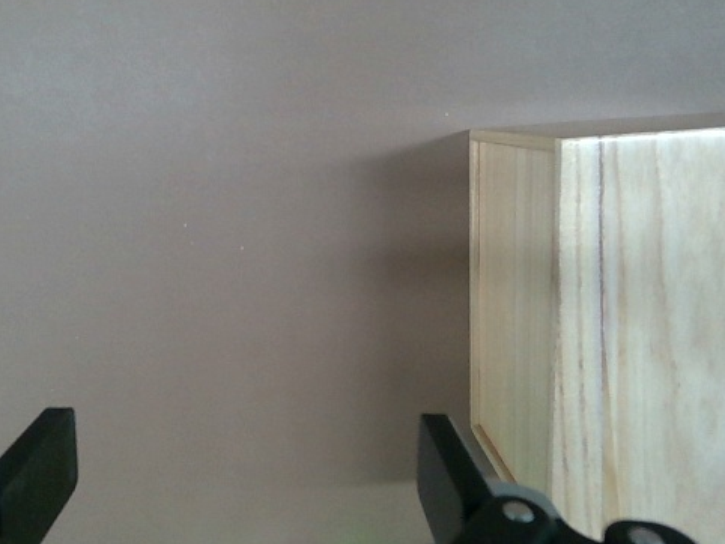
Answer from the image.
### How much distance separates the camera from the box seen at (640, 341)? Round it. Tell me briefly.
44cm or so.

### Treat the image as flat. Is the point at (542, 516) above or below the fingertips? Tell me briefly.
In the image, the point at (542, 516) is below the fingertips.

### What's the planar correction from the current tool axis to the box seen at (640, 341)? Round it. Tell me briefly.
Move the gripper 28cm to the right and 5cm down.

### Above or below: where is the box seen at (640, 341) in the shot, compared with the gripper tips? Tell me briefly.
In the shot, the box seen at (640, 341) is above the gripper tips.

